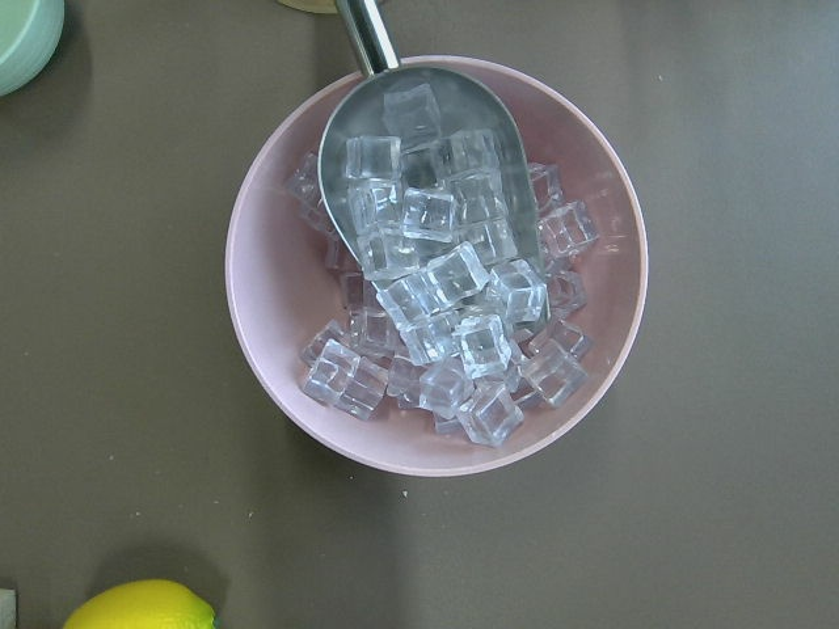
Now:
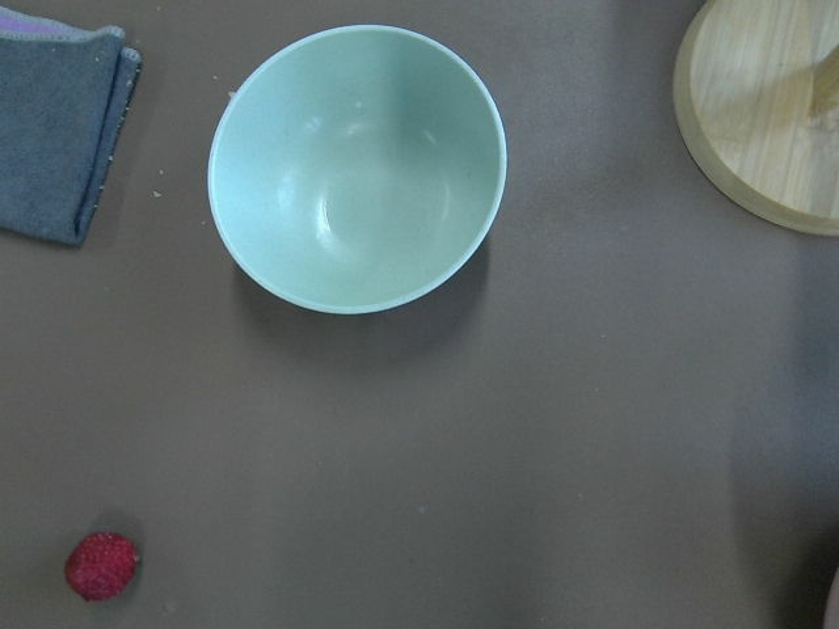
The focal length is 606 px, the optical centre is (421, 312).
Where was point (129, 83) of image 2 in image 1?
out of view
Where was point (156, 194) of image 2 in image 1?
out of view
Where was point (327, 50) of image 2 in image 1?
out of view
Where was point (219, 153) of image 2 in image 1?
out of view
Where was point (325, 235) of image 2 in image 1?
out of view
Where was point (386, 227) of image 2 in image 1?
[7, 45]
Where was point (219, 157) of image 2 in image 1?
out of view
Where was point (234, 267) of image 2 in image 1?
out of view
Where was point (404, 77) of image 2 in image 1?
out of view
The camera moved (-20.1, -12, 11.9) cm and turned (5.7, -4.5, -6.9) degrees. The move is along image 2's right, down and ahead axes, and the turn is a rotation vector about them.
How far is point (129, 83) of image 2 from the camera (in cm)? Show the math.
In image 1: out of view, so can't triangulate
Depth by eye: about 34.8 cm
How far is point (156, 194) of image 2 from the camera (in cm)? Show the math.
In image 1: out of view, so can't triangulate
Depth by eye: about 34.1 cm
